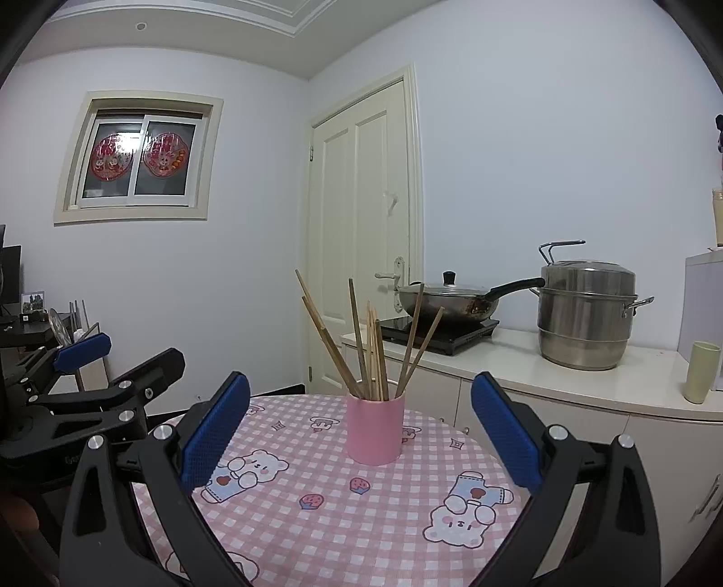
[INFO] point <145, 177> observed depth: 1208 mm.
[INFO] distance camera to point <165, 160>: 1273 mm.
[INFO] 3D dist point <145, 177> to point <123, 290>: 687 mm.
